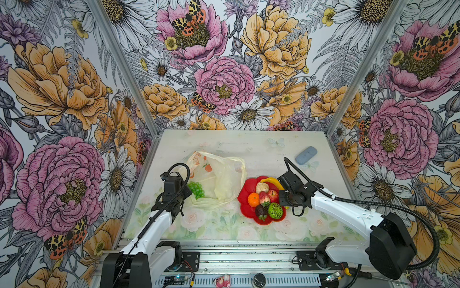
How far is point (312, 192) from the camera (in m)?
0.59
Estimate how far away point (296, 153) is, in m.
1.13
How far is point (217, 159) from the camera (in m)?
0.84
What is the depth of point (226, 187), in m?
0.92
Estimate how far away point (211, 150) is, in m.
1.15
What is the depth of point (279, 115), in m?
1.18
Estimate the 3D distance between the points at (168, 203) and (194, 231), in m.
0.31
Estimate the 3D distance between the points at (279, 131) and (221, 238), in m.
0.80
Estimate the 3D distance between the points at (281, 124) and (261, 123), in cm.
14.3
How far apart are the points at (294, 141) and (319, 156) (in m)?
0.18
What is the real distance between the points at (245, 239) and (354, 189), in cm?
68.5
